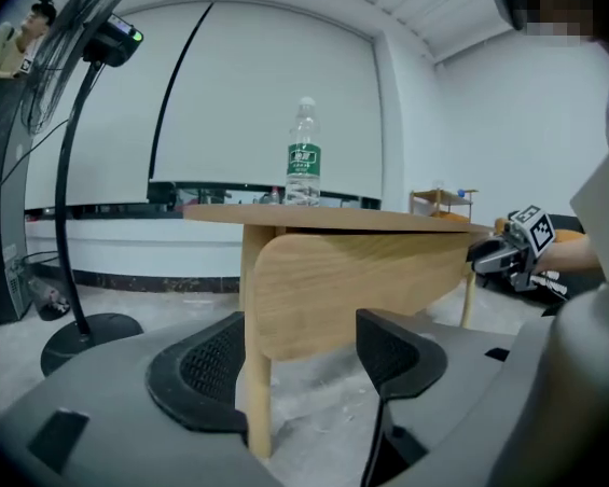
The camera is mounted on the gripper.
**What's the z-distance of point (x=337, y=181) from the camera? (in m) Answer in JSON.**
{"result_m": 1.16}

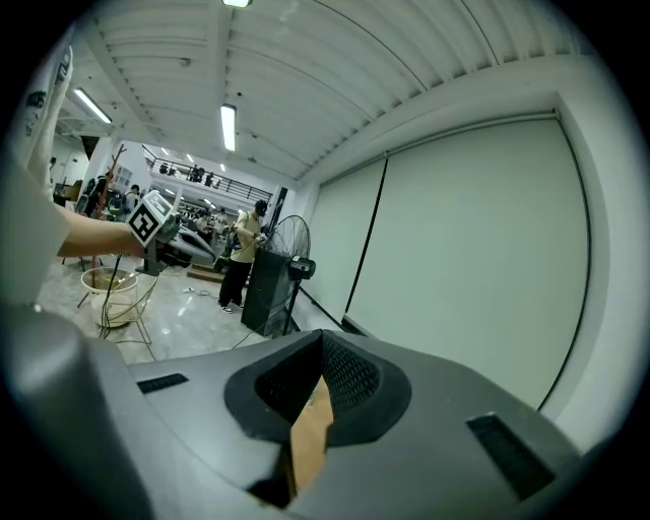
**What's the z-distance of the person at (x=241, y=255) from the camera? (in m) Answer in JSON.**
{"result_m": 2.04}

